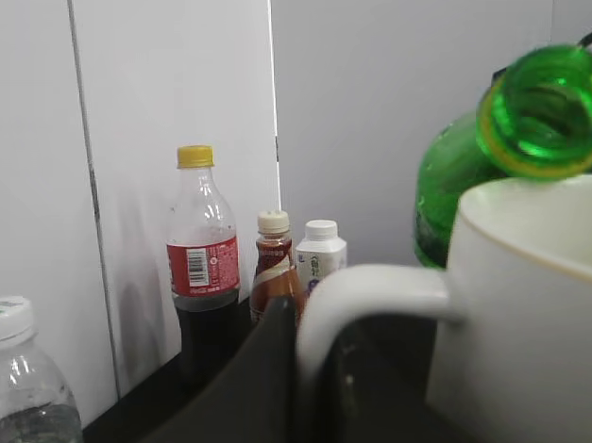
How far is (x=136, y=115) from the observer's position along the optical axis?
0.442 meters

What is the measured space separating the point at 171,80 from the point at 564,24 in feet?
1.567

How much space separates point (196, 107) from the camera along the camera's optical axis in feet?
1.743

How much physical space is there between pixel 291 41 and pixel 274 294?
0.411 meters

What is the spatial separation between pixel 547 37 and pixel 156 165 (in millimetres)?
496

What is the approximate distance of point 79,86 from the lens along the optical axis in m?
0.381

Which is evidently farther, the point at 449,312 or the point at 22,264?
the point at 22,264

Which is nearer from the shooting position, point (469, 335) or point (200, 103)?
point (469, 335)

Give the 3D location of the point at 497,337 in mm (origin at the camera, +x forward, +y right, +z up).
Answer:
(79, 34, -20)

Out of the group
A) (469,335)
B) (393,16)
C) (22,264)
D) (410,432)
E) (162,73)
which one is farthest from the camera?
(393,16)

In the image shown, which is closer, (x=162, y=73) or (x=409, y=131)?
(x=162, y=73)

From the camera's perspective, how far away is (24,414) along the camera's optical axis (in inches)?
9.64

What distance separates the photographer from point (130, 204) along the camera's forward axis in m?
0.441

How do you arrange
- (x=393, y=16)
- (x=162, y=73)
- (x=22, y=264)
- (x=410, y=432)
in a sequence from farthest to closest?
(x=393, y=16) → (x=162, y=73) → (x=22, y=264) → (x=410, y=432)

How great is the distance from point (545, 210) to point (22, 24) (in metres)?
0.364

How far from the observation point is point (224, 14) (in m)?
0.574

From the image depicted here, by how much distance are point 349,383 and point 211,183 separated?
0.344m

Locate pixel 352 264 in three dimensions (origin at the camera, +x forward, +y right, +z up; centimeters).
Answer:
(74.2, 9.0, -6.8)

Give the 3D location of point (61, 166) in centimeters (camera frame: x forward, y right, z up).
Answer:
(37.0, -18.6, 4.4)

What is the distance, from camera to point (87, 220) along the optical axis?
396mm

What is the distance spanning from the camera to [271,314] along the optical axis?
0.346ft

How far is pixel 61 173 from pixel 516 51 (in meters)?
0.545

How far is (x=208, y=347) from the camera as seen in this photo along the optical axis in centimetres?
41.8
